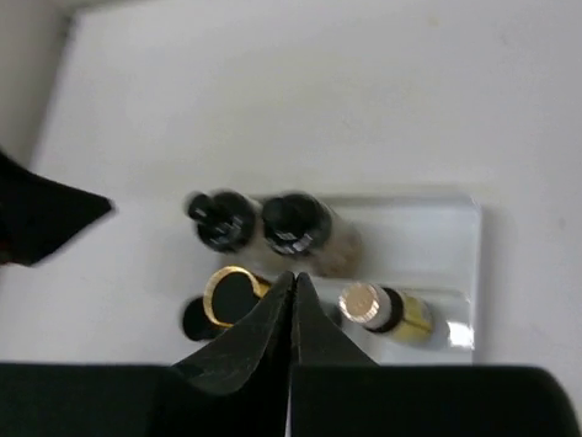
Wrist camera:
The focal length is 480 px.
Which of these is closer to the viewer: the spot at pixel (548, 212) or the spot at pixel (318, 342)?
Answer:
the spot at pixel (318, 342)
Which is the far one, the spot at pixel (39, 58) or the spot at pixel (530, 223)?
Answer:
the spot at pixel (39, 58)
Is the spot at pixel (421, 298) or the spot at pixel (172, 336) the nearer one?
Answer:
the spot at pixel (421, 298)
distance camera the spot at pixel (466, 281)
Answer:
43.9 cm
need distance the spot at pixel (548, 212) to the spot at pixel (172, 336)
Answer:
42.4 cm
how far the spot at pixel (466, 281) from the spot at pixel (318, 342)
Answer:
38.5 cm
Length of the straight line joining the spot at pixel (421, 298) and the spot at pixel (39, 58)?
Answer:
77.4 cm
